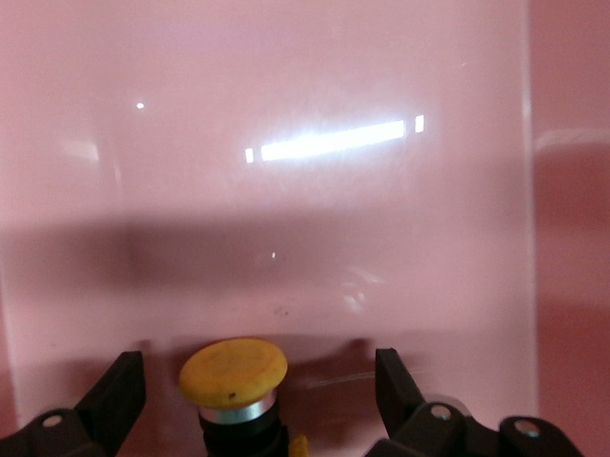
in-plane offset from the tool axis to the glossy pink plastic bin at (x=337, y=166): 3.1 centimeters right; 8.0 centimeters up
